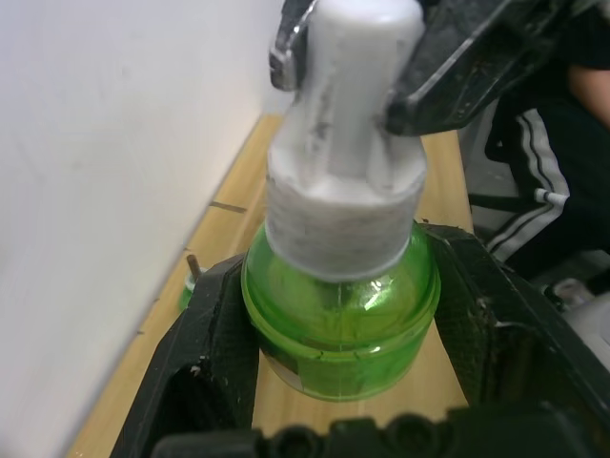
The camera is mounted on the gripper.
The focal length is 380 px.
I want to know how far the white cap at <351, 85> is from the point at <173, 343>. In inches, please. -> 2.0 in
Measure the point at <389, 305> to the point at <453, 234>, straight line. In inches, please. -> 1.0 in
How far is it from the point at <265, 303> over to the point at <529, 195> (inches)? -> 34.0 in
